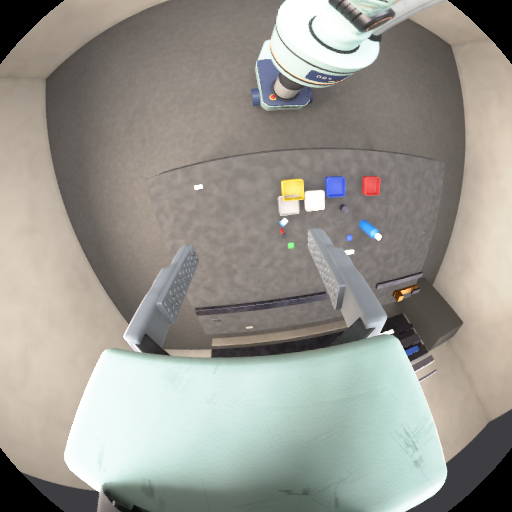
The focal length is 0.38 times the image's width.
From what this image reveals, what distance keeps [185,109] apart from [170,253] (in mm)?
1191

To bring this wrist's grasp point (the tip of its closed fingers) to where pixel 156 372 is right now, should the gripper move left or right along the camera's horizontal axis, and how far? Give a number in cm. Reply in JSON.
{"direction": "left", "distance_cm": 2.1}

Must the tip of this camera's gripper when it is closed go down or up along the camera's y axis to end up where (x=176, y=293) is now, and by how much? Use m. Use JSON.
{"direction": "down", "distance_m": 0.028}

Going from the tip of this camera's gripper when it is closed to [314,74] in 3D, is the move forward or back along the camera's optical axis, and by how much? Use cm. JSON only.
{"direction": "forward", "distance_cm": 28.5}

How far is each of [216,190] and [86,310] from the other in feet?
7.658

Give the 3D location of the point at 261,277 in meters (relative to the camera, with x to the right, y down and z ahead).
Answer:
(0.030, 0.117, 1.043)

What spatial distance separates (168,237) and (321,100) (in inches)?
61.33

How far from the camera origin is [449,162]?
131.7cm

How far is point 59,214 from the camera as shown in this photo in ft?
4.456

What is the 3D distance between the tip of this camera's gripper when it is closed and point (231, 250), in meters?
0.822

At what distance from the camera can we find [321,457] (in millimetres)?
18

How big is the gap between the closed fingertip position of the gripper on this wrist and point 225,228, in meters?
0.773

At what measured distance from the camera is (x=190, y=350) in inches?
109.61

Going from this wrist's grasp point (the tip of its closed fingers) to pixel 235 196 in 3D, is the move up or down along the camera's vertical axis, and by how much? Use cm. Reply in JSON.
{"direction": "up", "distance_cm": 25.2}

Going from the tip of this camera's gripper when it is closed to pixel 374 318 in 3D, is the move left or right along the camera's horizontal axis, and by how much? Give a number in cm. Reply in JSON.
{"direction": "right", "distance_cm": 4.6}

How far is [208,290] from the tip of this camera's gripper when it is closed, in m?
1.003

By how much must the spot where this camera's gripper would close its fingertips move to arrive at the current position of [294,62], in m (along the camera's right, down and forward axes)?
(0.129, -0.625, 0.258)

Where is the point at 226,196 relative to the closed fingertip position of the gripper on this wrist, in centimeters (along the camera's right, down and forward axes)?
(-12.5, -25.2, 67.2)

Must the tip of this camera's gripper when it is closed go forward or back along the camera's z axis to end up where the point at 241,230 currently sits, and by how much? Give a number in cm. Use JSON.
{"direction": "forward", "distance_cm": 76.0}

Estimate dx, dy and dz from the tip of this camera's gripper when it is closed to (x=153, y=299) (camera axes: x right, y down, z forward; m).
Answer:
(-0.047, 0.028, -0.051)
